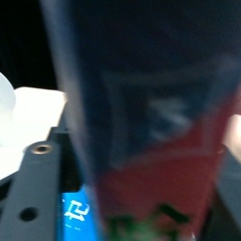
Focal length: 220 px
<question>How far does the camera sit from the spot at pixel 38,59?
[1] 2431 mm
[2] 1393 mm
[3] 4243 mm
[4] 7404 mm</question>
<answer>[2]</answer>
<question>please estimate depth for the spot at pixel 67,201
[1] 266 mm
[2] 395 mm</question>
<answer>[1]</answer>
<question>Find the distance between the spot at pixel 16,116 and the camera.
[1] 495 mm
[2] 847 mm</question>
<answer>[1]</answer>
